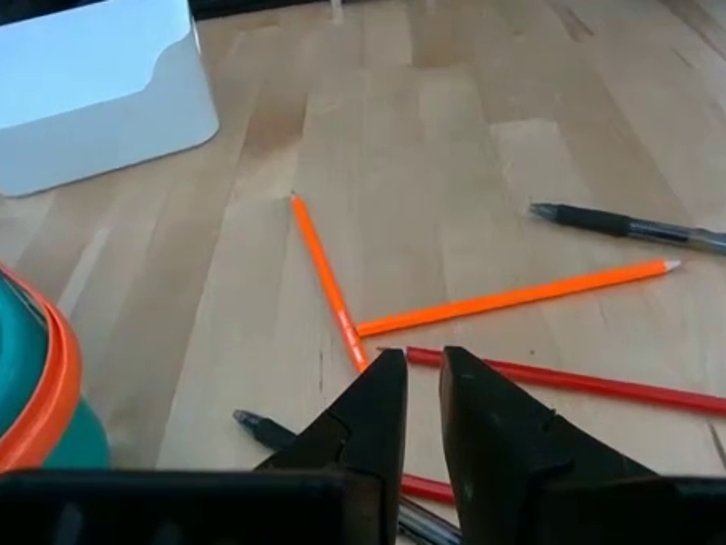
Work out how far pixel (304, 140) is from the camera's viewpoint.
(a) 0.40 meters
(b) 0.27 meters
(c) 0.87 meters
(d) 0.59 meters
(a)
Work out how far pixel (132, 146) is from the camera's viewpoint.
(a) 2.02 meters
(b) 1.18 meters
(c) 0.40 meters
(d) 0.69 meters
(c)
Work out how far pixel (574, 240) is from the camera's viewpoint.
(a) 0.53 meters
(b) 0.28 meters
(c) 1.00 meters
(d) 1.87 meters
(b)
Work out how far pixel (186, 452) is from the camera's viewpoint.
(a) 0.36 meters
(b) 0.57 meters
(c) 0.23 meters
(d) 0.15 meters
(c)
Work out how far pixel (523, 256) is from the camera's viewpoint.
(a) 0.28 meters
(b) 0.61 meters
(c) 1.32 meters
(a)
